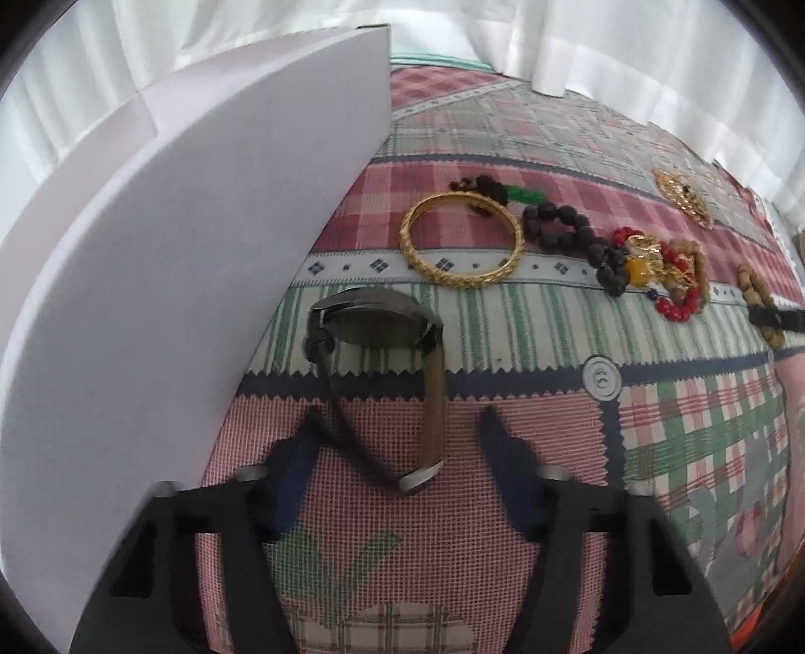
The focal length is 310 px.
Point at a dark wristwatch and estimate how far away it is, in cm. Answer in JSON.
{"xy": [375, 327], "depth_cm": 11.5}
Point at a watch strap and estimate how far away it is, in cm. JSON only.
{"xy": [432, 402], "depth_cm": 11.7}
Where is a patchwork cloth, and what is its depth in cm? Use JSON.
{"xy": [486, 570], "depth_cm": 8.9}
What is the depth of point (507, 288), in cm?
14.4
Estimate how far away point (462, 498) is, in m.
0.10
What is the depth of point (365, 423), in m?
0.12
